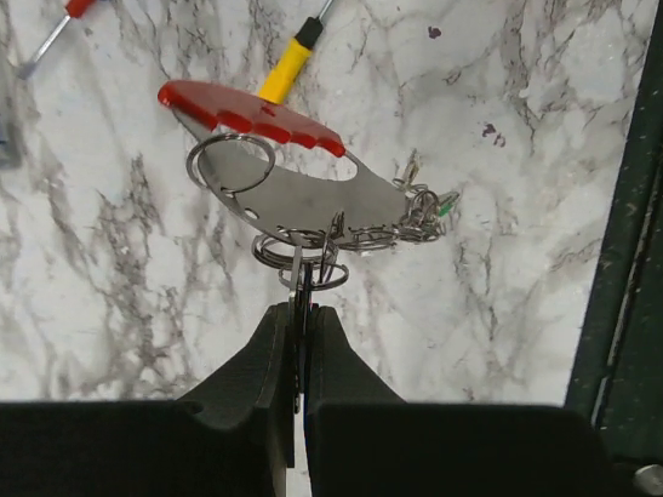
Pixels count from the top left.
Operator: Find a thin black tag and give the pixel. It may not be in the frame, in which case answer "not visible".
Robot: not visible
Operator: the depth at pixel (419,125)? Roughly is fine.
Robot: About 0.36 m.
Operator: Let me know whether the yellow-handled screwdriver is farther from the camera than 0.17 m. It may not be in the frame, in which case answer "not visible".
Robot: Yep.
